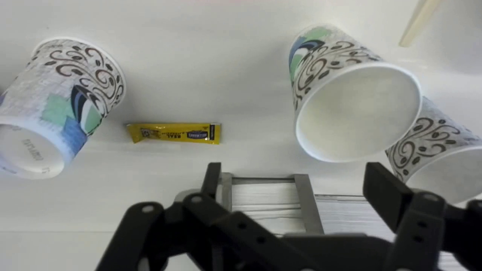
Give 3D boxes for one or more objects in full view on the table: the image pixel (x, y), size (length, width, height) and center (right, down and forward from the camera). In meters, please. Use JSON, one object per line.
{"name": "patterned paper cup", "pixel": [350, 104], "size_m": [0.085, 0.083, 0.112], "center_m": [0.082, -0.049, 0.240]}

